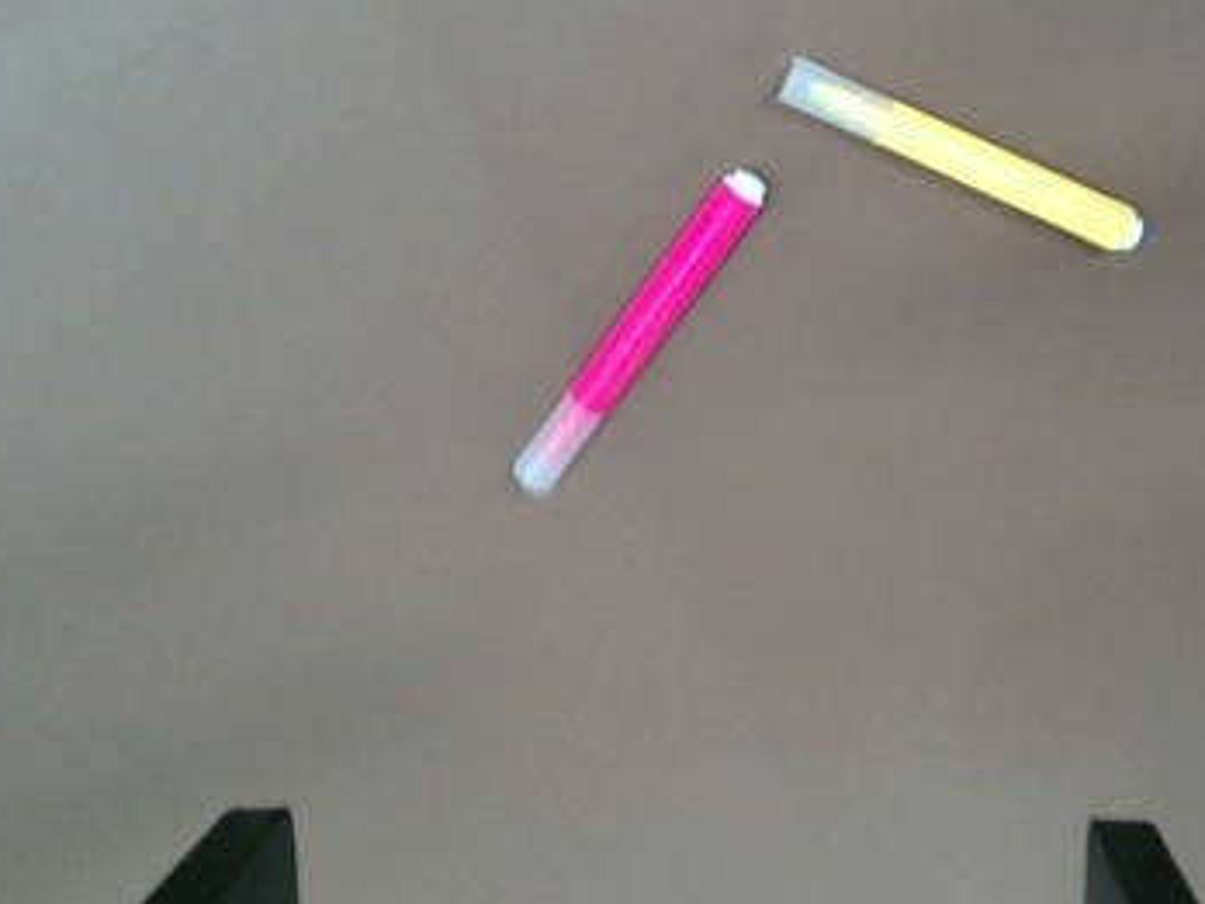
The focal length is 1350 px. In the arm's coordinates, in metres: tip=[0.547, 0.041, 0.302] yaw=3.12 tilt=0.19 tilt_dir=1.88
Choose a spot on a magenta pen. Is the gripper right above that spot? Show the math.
Magenta pen: at (732, 206)
Spot straight below the gripper: (692, 274)
Error right in the image ≈ 0.014 m
Error up in the image ≈ 0.023 m
Image right, in the arm's axes = (cos(yaw), sin(yaw)) = (cos(3.12), sin(3.12)) = (-1.000, 0.022)
Image up, in the arm's axes = (-sin(yaw), cos(yaw)) = (-0.022, -1.000)
Move = error right * image right + error up * image up = 0.014 * (-1.000, 0.022) + 0.023 * (-0.022, -1.000) = (-0.015, -0.023) m
New position = tip + move = (0.547, 0.041) + (-0.015, -0.023) = (0.532, 0.018) m
Distance to move = sqrt((-0.015)^2 + (-0.023)^2) = 0.027 m
Lined up (within 0.02 m)? 0.027 >= 0.02, so no
